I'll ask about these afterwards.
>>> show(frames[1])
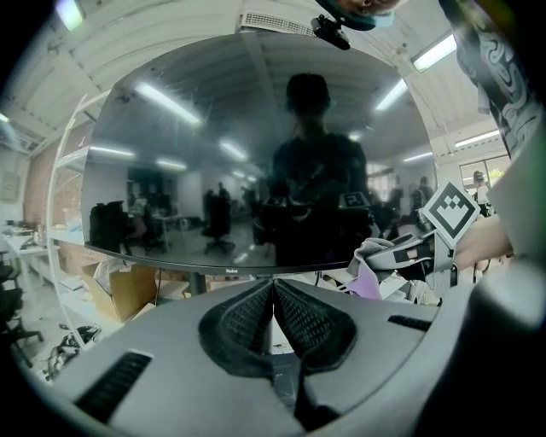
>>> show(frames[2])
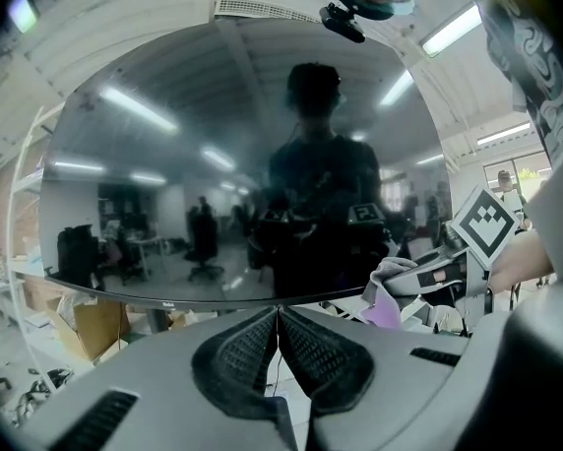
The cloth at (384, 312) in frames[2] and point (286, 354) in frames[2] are 16.5 cm apart.
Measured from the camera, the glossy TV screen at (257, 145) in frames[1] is 21.6 cm away.
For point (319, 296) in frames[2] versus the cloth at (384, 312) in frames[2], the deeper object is point (319, 296) in frames[2].
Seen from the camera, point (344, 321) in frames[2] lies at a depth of 7.5 cm.
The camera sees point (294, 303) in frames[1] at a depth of 7.8 cm.
